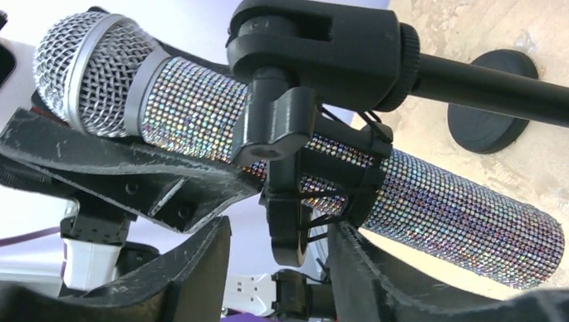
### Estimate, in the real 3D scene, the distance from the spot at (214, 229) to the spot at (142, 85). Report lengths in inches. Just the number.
3.0

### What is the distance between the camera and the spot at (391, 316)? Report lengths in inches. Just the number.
2.3

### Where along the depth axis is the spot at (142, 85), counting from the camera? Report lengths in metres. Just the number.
0.154

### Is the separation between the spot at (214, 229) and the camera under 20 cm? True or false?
true

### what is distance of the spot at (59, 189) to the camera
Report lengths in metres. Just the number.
0.279

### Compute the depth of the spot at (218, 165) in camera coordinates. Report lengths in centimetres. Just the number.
14.3

